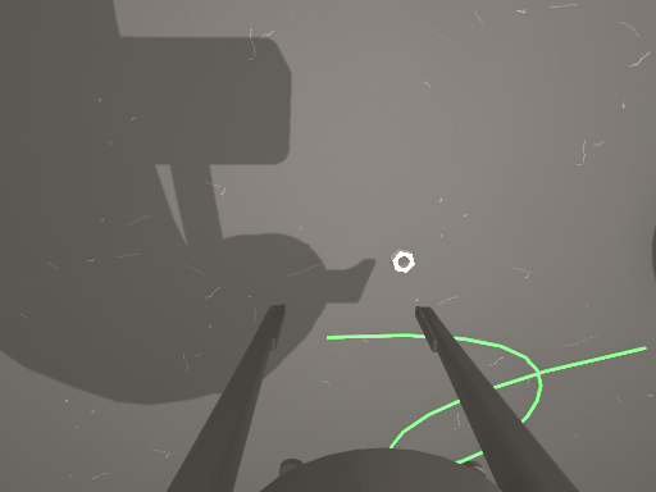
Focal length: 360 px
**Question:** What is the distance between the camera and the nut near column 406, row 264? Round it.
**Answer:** 30 centimeters

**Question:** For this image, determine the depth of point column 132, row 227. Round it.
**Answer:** 28 centimeters

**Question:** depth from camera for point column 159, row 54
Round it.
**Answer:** 25 centimeters

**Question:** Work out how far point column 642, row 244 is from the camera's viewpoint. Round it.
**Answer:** 31 centimeters

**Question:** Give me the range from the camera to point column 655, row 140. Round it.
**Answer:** 28 centimeters

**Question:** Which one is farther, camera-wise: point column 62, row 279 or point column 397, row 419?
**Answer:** Point column 397, row 419

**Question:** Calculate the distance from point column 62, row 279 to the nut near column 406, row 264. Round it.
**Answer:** 28 centimeters

